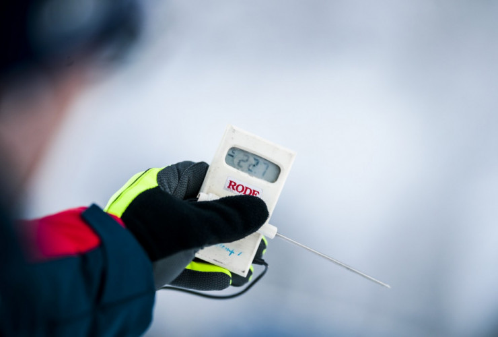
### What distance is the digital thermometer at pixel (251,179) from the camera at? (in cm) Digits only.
36.7

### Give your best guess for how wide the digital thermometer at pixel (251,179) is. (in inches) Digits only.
2.5

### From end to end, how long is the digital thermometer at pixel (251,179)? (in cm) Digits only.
11.4

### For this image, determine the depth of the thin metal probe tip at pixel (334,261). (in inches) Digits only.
14.6

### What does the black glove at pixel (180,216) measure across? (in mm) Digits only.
101

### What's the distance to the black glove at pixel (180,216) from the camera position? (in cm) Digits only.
29.0

